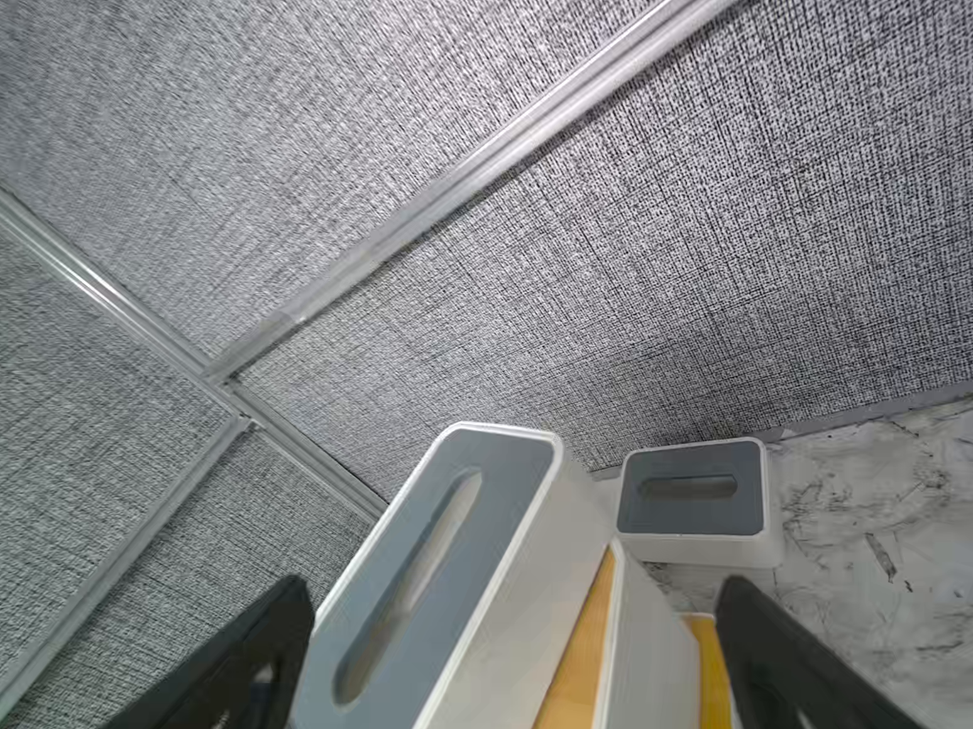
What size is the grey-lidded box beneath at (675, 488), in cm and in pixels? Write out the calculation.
Real size ~ 16.9 cm
Endpoints: (621, 488), (762, 488)
Apparent size = 762 - 621 = 141 px
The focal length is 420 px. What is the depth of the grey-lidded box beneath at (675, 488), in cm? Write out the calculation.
Distance = focal length * real size / apparent size = 420 * 16.9 / 141 = 50.3 cm
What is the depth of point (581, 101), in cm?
38.2
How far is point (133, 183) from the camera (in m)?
0.578
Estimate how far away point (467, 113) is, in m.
0.443
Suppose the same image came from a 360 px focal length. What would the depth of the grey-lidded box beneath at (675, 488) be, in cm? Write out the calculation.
Distance = focal length * real size / apparent size = 360 * 16.9 / 141 = 43.1 cm
